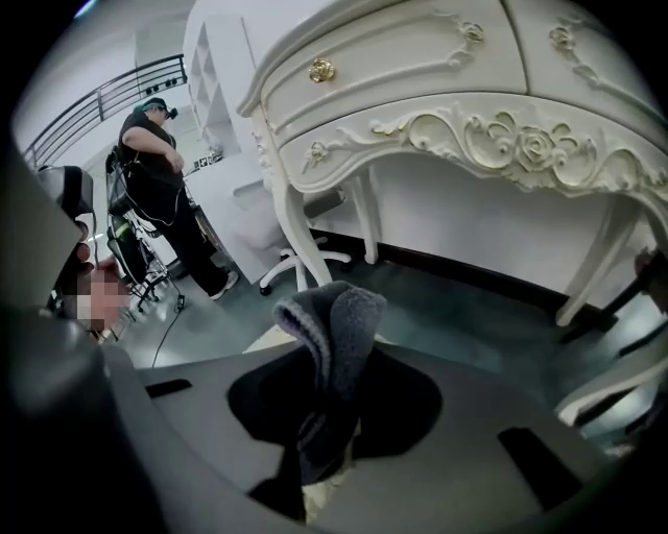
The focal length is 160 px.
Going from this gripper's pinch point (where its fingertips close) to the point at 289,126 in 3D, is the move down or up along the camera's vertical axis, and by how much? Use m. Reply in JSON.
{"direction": "up", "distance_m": 0.266}

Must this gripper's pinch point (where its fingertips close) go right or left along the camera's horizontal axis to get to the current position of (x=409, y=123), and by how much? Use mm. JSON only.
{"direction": "right", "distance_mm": 80}

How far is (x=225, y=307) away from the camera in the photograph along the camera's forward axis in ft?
2.952

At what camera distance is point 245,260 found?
35.79 inches

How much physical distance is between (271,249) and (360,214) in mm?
661

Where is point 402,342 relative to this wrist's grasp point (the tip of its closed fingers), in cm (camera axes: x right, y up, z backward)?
(24.3, -24.2, -41.3)

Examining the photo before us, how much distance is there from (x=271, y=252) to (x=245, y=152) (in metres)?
0.646

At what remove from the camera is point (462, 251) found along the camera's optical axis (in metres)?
0.535

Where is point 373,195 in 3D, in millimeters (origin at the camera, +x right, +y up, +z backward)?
(154, 297, -657)

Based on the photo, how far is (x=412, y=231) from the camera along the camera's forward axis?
648mm

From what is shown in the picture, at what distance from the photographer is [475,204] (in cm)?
41.2

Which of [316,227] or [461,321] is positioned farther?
[316,227]

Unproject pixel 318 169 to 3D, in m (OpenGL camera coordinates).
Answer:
(-0.030, 0.144, -0.222)

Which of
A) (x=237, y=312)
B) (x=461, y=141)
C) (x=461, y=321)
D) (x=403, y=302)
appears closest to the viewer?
(x=461, y=141)

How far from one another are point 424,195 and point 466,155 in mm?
486

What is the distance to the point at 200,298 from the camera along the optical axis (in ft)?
3.454

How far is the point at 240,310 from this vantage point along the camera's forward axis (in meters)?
0.846

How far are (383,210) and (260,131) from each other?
56.5cm

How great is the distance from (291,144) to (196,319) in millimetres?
1300

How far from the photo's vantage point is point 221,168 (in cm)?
65.7

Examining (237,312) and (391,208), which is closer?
(391,208)

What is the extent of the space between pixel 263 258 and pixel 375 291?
742 millimetres

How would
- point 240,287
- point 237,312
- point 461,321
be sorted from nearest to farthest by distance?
1. point 461,321
2. point 237,312
3. point 240,287

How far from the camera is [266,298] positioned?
857mm

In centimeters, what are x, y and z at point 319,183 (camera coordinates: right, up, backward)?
(-3.0, 12.9, -23.9)

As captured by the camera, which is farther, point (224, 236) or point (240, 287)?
point (240, 287)

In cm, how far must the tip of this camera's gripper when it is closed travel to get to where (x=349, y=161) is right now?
20.9
